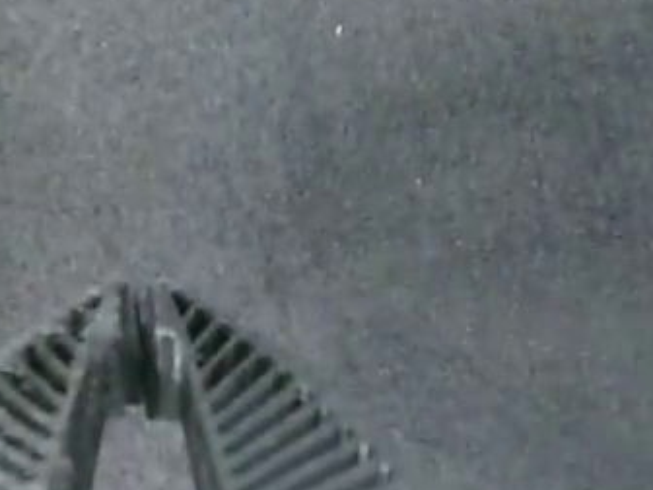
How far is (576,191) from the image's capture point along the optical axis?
0.555 feet

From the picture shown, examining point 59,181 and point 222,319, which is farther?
point 59,181

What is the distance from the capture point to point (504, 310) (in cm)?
16.9

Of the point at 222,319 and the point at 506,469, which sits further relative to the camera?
the point at 506,469

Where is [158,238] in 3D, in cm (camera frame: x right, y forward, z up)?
(-3.2, 16.6, 0.1)

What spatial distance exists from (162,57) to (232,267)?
0.04 m

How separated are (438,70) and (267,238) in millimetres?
45

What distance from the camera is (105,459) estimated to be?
16.6 cm

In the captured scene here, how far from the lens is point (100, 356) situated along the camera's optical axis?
0.367ft

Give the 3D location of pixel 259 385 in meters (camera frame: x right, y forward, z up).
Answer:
(-0.008, 0.107, -0.017)

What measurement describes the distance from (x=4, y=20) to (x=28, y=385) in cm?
9.0

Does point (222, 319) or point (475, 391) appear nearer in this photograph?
point (222, 319)

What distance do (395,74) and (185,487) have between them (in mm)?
87

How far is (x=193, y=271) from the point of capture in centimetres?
16.6

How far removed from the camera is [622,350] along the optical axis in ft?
0.56

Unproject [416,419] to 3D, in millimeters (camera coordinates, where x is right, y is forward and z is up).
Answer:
(16, 169, -32)

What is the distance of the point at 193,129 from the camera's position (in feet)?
0.54

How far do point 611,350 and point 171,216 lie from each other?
8.4cm

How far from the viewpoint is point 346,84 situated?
16.7 cm

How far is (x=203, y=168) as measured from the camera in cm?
16.6

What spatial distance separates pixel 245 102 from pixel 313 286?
0.04m
